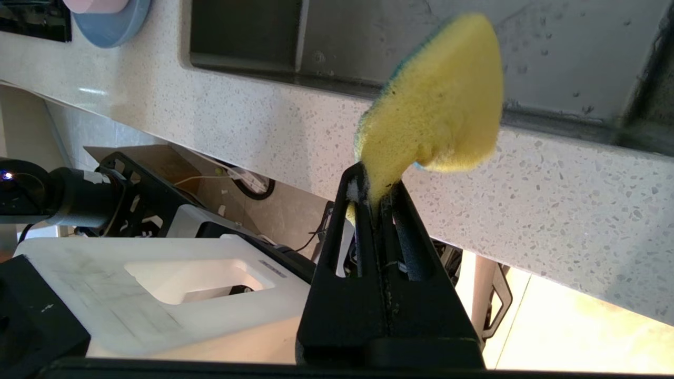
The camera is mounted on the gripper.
Q: Which one is closer up, the spot at pixel <563, 263> or the spot at pixel <81, 81>?
A: the spot at pixel <563, 263>
B: the spot at pixel <81, 81>
A: A
Q: What distance separates the spot at pixel <405, 51> from the camera?
A: 24.5 cm
B: 91.0 cm
C: 47.3 cm
A: C
Q: I'm trying to figure out how much farther back the spot at pixel <541, 341> is than the spot at pixel <74, 71>. Any idea?
A: 145.2 cm
B: 79.5 cm
C: 43.5 cm
D: 23.8 cm
A: C
Q: please estimate depth for the spot at pixel <304, 161>
A: 34.7 cm
B: 63.9 cm
A: A
Q: depth from camera for the spot at pixel <519, 26>
A: 19.6 cm
B: 39.7 cm
A: B
Q: Next, the distance between the spot at pixel <541, 341> and the spot at pixel <519, 26>.
A: 161.5 cm
B: 99.4 cm
C: 426.4 cm
D: 262.4 cm
A: B
Q: Let me check the distance from the spot at pixel <563, 263> to the spot at pixel <74, 71>.
A: 122.6 cm
B: 75.0 cm
A: B
